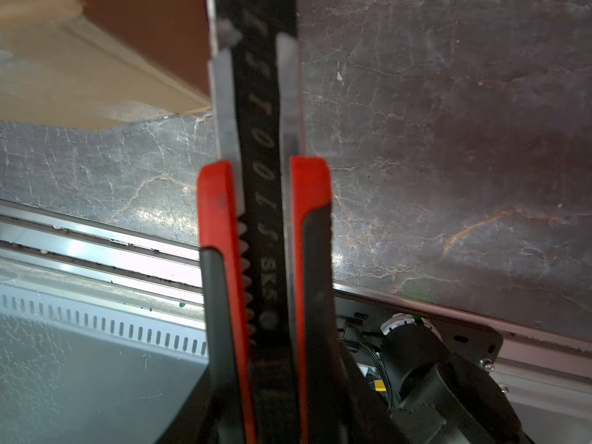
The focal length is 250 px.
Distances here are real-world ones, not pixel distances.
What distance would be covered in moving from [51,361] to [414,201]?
18.10 inches

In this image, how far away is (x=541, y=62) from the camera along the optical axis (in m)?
0.24

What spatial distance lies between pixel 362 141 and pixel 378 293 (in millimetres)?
151

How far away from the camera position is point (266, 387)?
0.06 meters

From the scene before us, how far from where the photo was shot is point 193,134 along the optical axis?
0.784 feet

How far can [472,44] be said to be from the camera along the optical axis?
0.23 m

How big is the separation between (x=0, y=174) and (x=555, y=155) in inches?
22.05

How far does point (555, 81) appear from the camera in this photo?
9.44 inches

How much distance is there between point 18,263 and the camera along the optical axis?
0.858 ft

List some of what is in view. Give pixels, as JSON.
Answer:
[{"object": "red-and-black utility knife", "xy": [264, 230]}]

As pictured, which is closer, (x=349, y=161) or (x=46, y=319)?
(x=349, y=161)

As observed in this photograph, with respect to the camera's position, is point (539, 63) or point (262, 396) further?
point (539, 63)

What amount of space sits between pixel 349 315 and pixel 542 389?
242 mm

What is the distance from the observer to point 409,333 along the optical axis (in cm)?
18.8

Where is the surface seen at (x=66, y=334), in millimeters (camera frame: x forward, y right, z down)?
(283, -277, 127)

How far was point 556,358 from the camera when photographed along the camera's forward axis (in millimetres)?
306

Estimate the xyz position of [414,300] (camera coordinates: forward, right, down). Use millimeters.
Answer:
(295, 132, 83)

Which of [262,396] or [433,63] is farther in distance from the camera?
[433,63]
